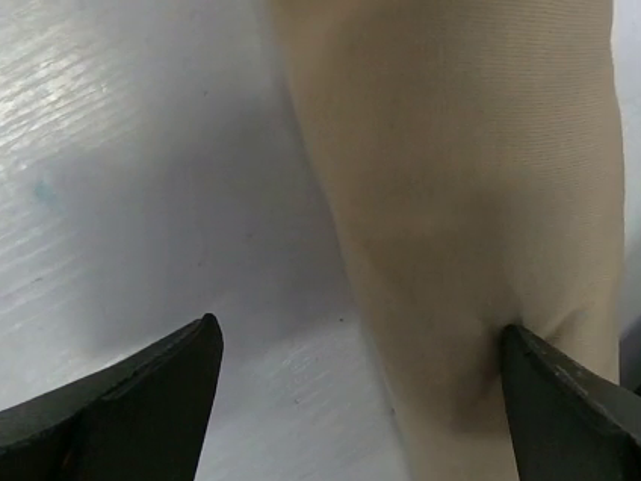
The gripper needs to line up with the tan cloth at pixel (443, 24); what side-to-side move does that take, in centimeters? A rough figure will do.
2 cm right.

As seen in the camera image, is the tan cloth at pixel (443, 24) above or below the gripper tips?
Above.

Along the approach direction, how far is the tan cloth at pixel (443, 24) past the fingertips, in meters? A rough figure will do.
0.04 m.

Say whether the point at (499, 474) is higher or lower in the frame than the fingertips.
Lower.

